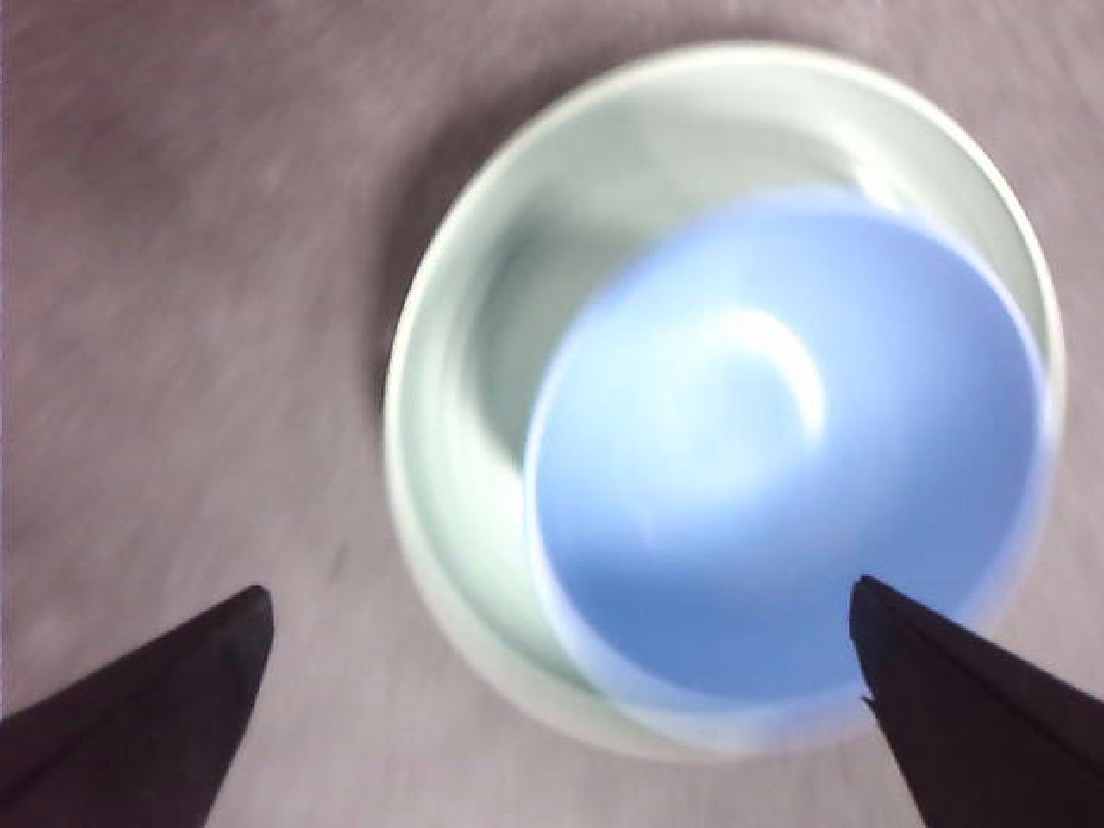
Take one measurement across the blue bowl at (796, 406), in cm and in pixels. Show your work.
Real span ≈ 13.4 cm
Edges: (563, 639), (998, 283)
Span in the image = √((998 − 563)² + (639 − 283)²) = 562 px
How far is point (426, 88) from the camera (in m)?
0.21
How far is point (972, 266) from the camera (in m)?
0.18
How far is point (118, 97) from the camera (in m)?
0.20
